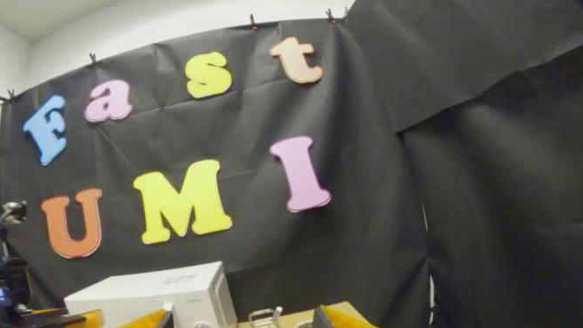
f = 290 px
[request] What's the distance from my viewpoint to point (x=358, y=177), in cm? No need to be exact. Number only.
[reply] 106
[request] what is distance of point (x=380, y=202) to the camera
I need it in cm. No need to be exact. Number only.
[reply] 103
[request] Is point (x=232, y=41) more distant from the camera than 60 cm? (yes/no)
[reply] yes
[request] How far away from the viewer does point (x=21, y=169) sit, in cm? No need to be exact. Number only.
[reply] 84
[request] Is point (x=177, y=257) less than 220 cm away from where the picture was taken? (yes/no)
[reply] yes
